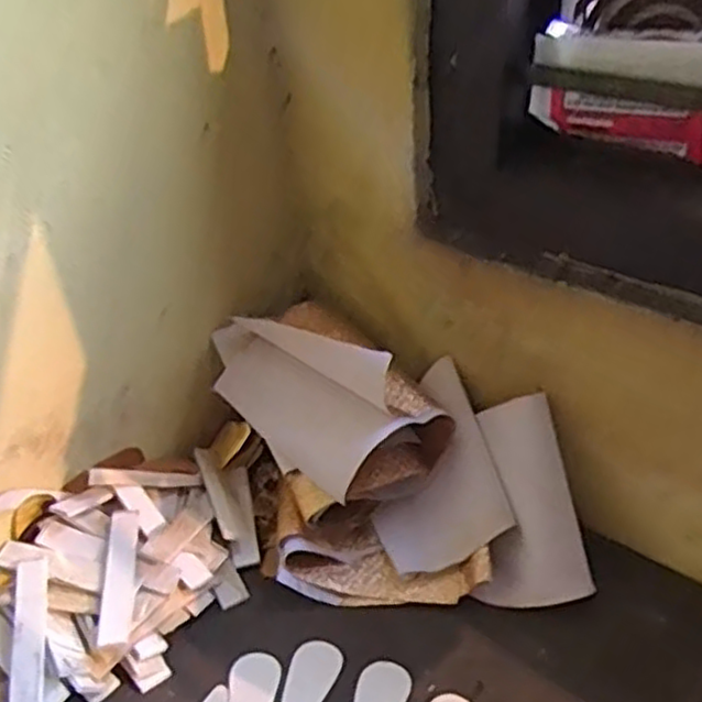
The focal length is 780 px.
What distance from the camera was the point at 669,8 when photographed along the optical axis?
0.475 m

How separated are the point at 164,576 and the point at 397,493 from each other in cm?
17.6

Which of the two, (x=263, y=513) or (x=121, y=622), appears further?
(x=263, y=513)

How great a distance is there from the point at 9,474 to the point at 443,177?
36.7 cm

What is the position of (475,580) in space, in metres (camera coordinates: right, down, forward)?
(0.084, 0.154, 0.514)

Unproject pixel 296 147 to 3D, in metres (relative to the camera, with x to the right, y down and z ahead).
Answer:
(-0.043, -0.159, 0.623)

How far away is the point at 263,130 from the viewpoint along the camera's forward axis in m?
0.602

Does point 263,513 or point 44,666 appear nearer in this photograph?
point 44,666

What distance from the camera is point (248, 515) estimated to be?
59.1cm

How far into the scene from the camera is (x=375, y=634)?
1.663 feet

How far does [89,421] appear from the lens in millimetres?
565

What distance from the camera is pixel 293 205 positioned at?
64.8 cm

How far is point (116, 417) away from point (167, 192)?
6.72 inches

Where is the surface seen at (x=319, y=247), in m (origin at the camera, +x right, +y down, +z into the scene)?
(-0.027, -0.087, 0.660)

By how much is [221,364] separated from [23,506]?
0.618 feet

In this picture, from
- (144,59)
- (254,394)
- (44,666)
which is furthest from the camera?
(254,394)

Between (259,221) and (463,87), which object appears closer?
(463,87)

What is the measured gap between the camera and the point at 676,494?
0.517 meters

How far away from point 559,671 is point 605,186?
1.056 feet

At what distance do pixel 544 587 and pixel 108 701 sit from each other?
0.294 metres

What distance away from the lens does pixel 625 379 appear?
519 mm

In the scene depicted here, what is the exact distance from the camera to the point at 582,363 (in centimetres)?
53.5

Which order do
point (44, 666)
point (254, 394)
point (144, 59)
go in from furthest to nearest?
1. point (254, 394)
2. point (144, 59)
3. point (44, 666)
